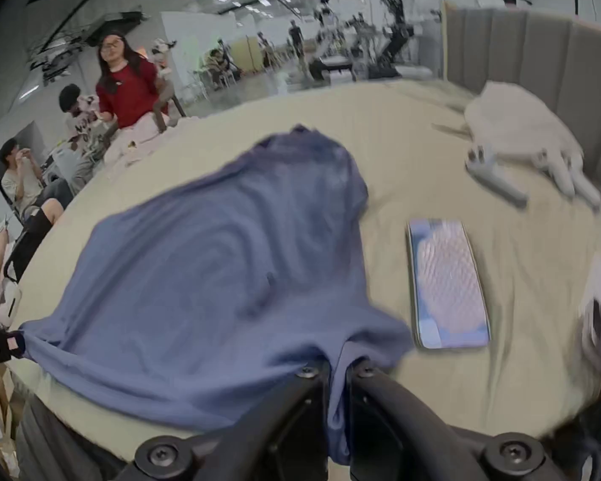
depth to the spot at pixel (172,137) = 0.884 meters
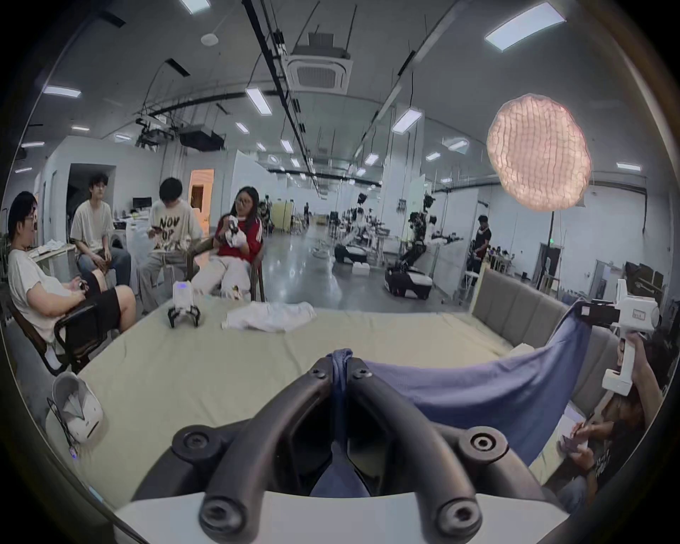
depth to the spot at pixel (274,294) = 2.493 meters
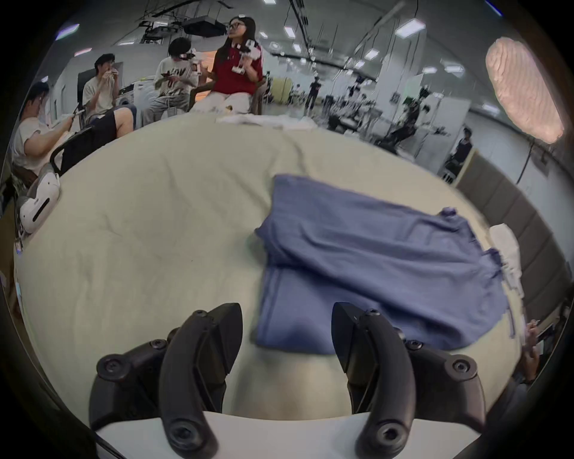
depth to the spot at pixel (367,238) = 0.191 meters
